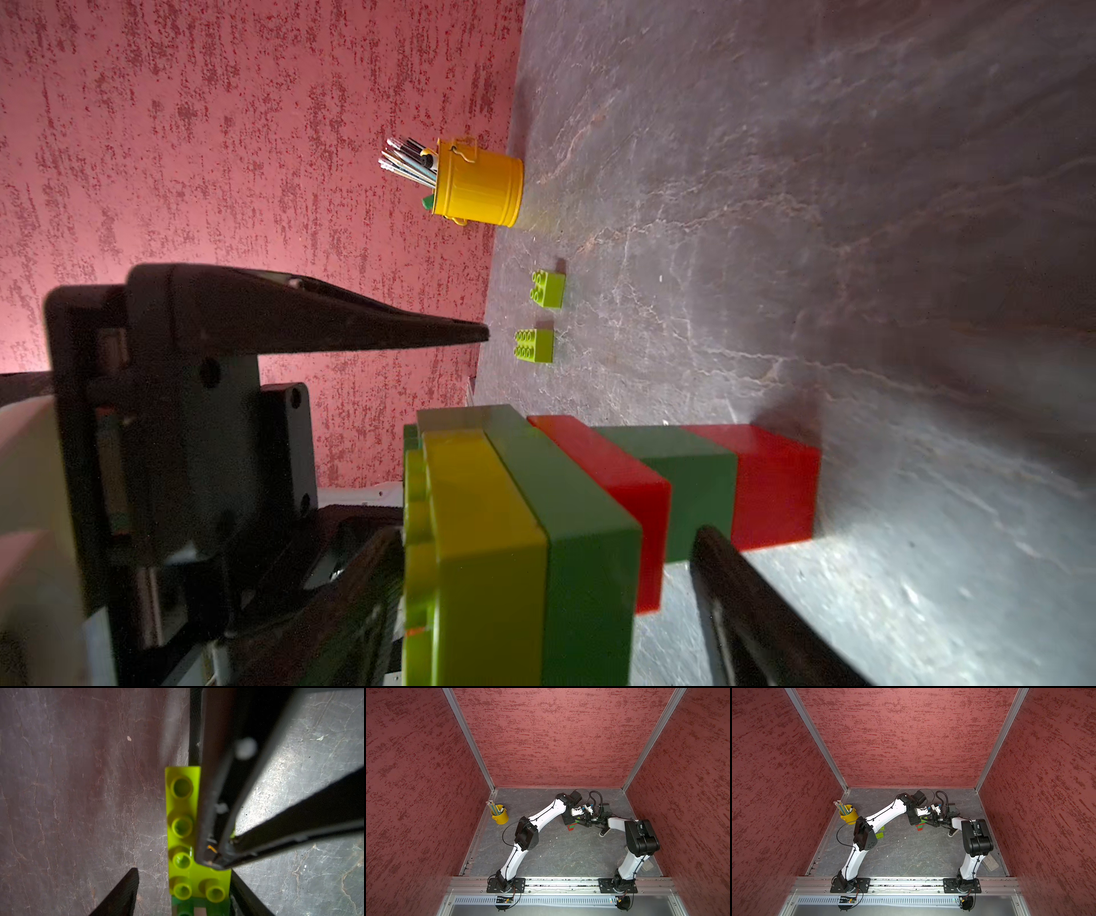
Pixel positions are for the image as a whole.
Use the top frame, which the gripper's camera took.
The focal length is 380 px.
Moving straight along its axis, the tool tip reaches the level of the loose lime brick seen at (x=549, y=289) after 28.5 centimetres.
